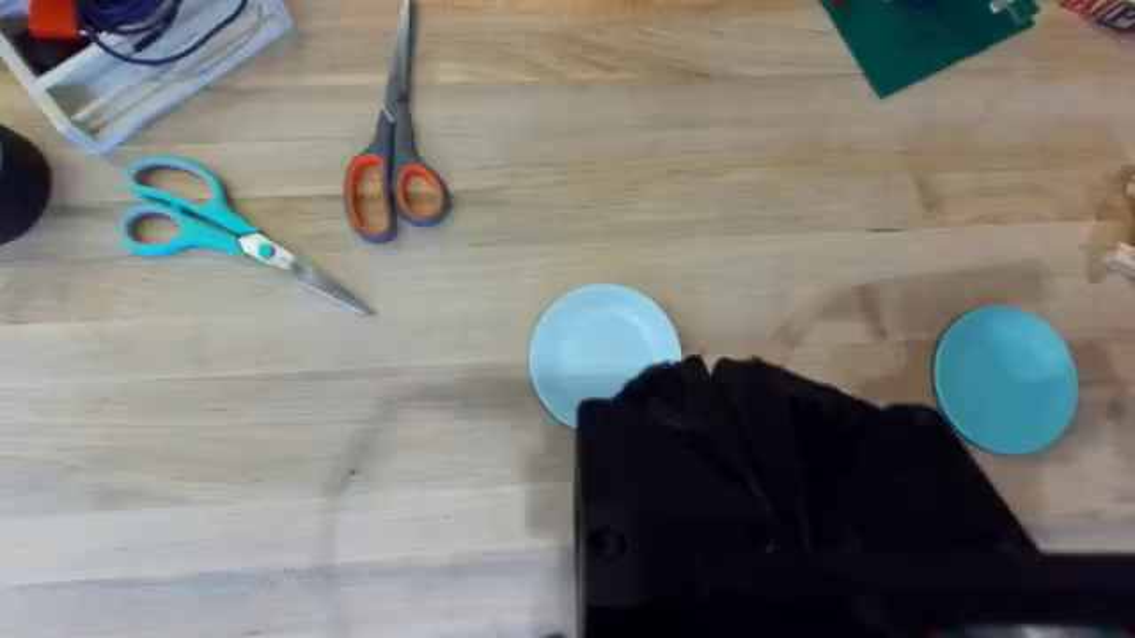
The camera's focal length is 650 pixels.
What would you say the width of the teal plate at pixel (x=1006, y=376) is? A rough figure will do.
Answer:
0.12 m
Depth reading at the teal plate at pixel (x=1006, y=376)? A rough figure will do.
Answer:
0.50 m
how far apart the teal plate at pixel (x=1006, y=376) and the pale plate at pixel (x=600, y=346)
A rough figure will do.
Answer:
0.32 m
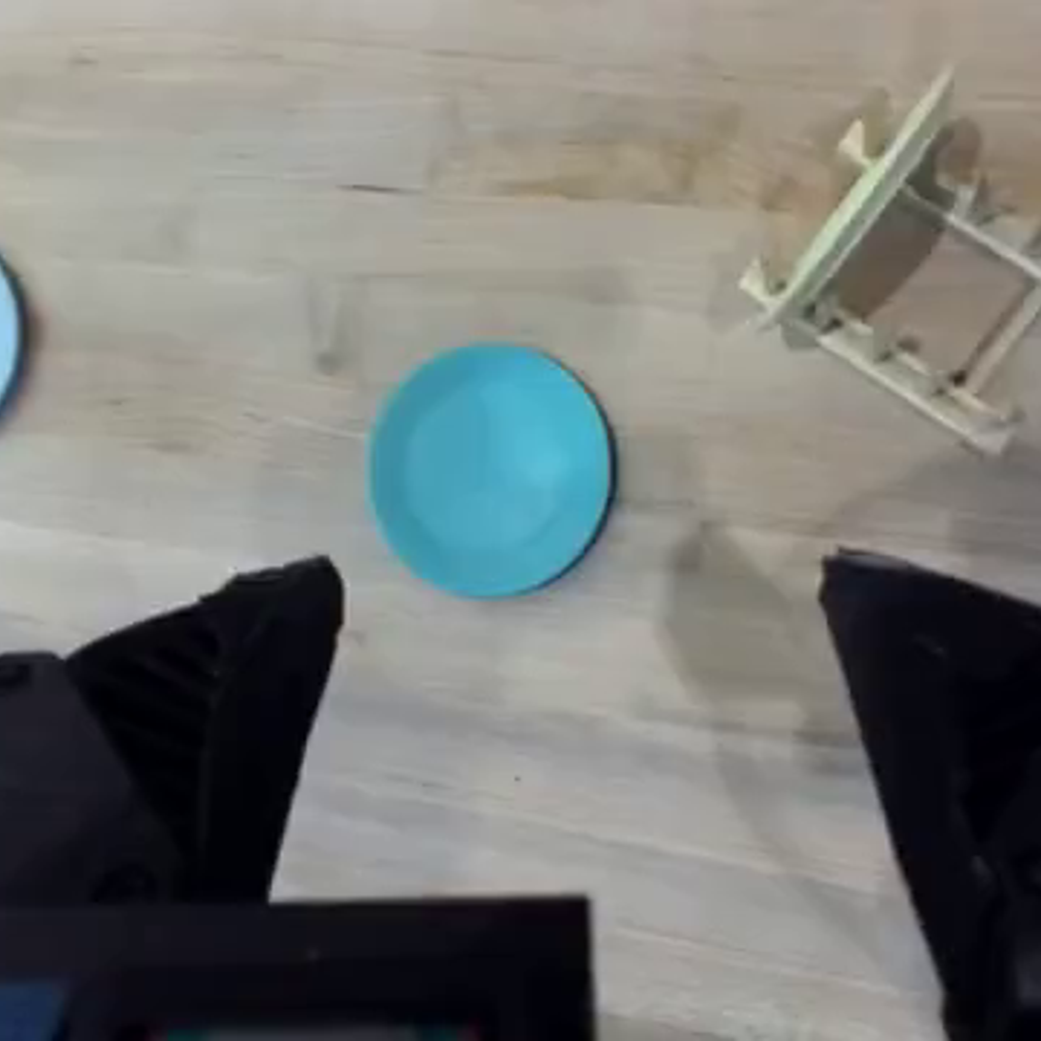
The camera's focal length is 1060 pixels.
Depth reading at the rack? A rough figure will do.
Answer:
0.44 m
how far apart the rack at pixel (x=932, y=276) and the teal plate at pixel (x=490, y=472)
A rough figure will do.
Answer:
0.21 m
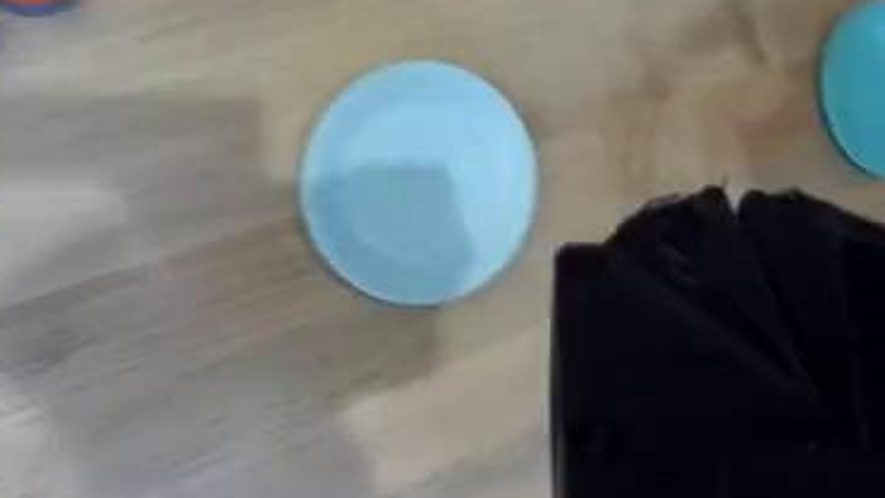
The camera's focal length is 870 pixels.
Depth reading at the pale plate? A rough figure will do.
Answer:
0.41 m
